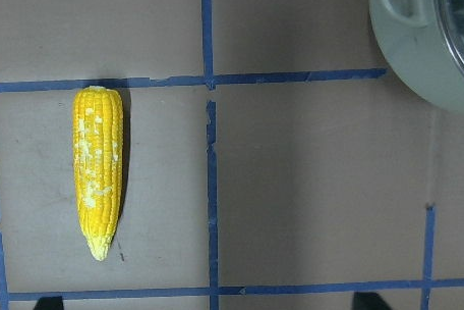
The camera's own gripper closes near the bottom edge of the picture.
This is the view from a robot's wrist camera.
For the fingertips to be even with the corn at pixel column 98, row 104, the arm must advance 299 millimeters.
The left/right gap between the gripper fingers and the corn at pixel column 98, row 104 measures 81 millimeters to the left.
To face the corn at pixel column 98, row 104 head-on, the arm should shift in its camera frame up.
